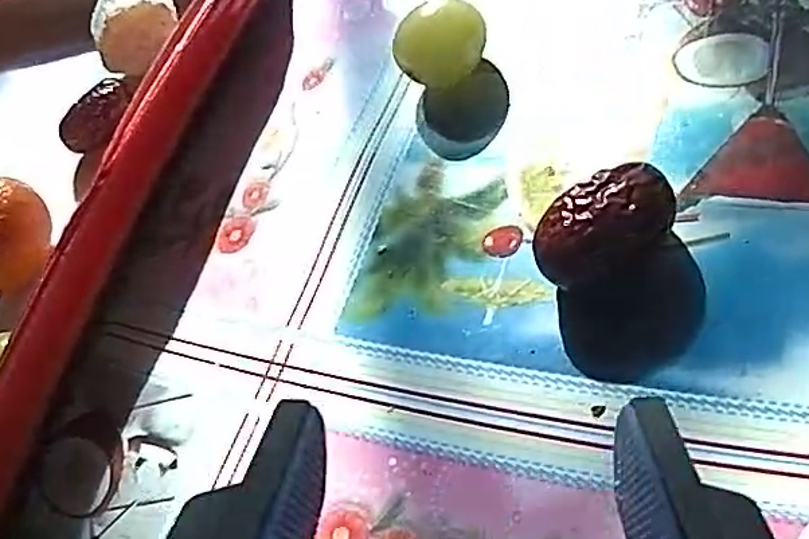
- I'd like to know the distance between the red date located at <612, 218> and the green grape located at <441, 42>. No need to be exact. Reply in plain English.
- The estimated distance from the green grape located at <441, 42> to the red date located at <612, 218> is 8 cm.
- Figure out the length of the red date located at <612, 218>. No need to be exact. Reply in plain English.
- Lengthwise, the red date located at <612, 218> comes in at around 3 cm.
- the red date located at <612, 218> how wide
No need to be exact. Reply in plain English.
- For the red date located at <612, 218>, the width is 2 cm.
- Camera-to-green grape located at <441, 42> range? No need to be exact. Reply in plain English.
- Seen from the camera, the green grape located at <441, 42> lies at a depth of 21 cm.
- Of the tray and the red date located at <612, 218>, which is a longer way from the camera? Reply in plain English.
- As for the tray and the red date located at <612, 218>, the farther away is the tray.
